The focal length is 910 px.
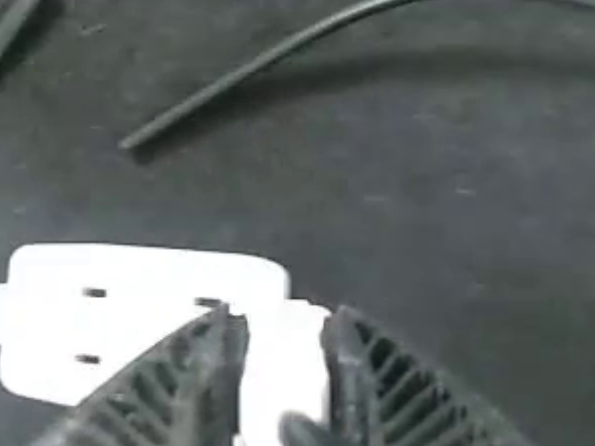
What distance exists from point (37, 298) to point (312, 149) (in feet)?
0.19

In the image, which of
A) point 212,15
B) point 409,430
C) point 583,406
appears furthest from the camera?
point 212,15

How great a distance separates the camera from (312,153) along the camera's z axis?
17.9cm

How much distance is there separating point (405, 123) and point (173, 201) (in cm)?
4.8

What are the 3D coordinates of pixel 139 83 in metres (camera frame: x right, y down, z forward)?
(-0.032, -0.028, 0.187)

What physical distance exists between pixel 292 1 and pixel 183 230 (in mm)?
51

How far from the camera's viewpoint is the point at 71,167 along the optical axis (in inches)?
7.36

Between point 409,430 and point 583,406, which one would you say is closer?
point 409,430

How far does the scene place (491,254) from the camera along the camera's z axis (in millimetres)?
171

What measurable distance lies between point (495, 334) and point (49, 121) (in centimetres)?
9.9

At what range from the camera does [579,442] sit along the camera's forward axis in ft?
0.54

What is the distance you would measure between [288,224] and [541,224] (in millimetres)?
49

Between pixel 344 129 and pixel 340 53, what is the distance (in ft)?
0.05

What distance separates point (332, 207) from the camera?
0.18m

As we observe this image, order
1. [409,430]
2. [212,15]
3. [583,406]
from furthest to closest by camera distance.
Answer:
1. [212,15]
2. [583,406]
3. [409,430]

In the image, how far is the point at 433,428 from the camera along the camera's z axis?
4.10 inches

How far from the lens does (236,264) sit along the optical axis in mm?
165

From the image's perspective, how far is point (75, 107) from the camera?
0.19m

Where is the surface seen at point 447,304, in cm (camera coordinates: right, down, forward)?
(2.8, 1.5, 17.2)

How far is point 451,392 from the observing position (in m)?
0.11

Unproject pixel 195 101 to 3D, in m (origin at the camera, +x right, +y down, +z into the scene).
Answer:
(-0.020, -0.024, 0.183)

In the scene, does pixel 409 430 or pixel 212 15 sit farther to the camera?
pixel 212 15
